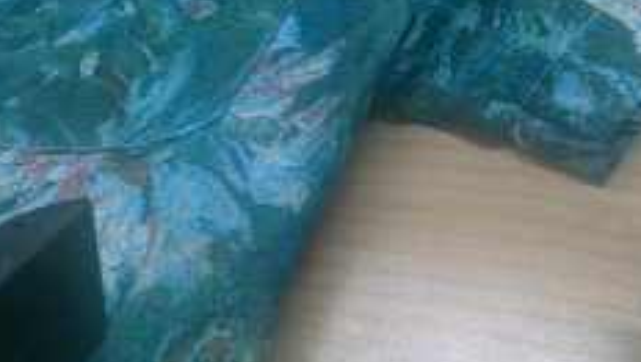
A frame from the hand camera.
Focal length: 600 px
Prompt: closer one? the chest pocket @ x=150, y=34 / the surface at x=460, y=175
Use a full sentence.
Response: Weighing the chest pocket @ x=150, y=34 against the surface at x=460, y=175 for camera distance, the nearer is the surface at x=460, y=175.

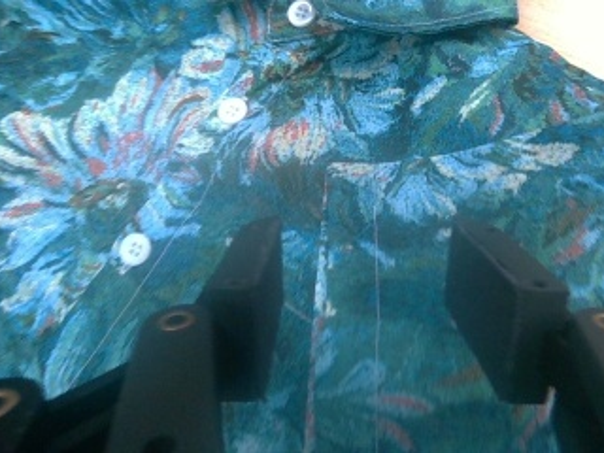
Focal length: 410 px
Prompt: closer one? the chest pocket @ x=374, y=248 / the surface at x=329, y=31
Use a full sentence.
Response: Weighing the chest pocket @ x=374, y=248 against the surface at x=329, y=31 for camera distance, the nearer is the chest pocket @ x=374, y=248.

